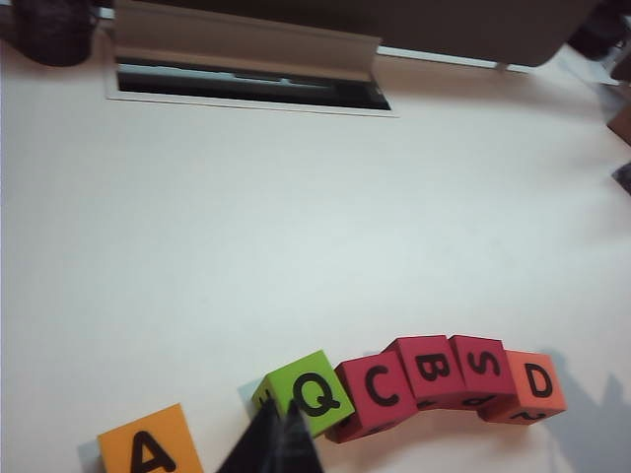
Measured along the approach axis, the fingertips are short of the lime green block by 0.174 meters.
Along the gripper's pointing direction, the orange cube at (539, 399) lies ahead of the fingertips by 0.211 meters.
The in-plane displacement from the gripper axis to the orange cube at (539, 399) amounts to 0.194 meters to the right and 0.233 meters down.
